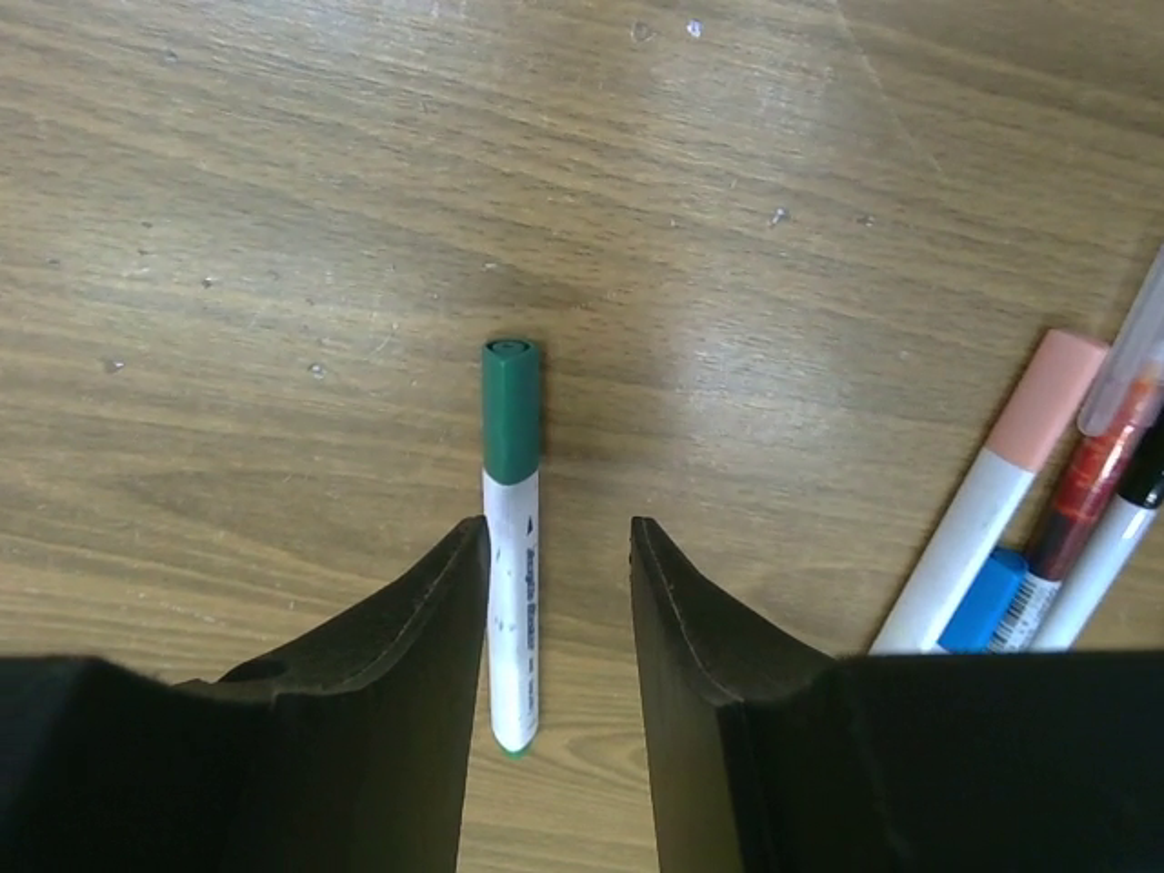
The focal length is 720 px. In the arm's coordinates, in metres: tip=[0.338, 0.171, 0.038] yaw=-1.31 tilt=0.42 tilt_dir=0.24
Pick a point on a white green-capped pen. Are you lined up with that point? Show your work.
White green-capped pen: at (511, 528)
Spot straight below the gripper: (560, 476)
Gap right in the image ≈ -0.012 m
Gap up in the image ≈ -0.008 m
Image right, in the arm's axes = (cos(yaw), sin(yaw)) = (cos(-1.31), sin(-1.31)) = (0.258, -0.966)
Image up, in the arm's axes = (-sin(yaw), cos(yaw)) = (0.966, 0.258)
Move = gap right × image right + gap up × image up = -0.012 × (0.258, -0.966) + (-0.008) × (0.966, 0.258) = (-0.011, 0.010) m
New position = tip + move = (0.338, 0.171) + (-0.011, 0.010) = (0.327, 0.181) m
Distance to move = √((-0.011)² + 0.010²) = 0.015 m
Lined up (within 0.02 m)? 0.015 < 0.02, so yes
